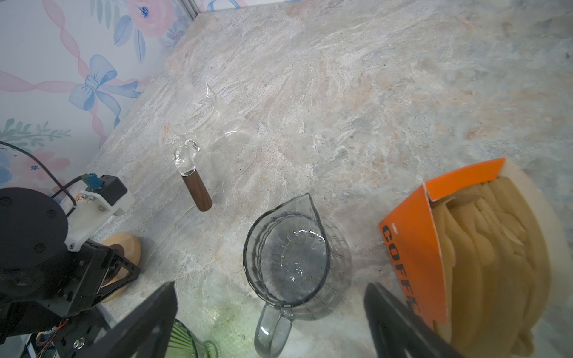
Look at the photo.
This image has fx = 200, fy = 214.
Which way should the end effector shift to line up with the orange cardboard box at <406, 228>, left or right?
Right
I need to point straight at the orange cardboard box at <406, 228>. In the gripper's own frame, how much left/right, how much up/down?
Right 114 mm / down 21 mm
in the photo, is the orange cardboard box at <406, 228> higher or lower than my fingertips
Higher
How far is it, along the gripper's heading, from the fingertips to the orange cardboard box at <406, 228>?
Approx. 68 mm
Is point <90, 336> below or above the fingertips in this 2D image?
Below
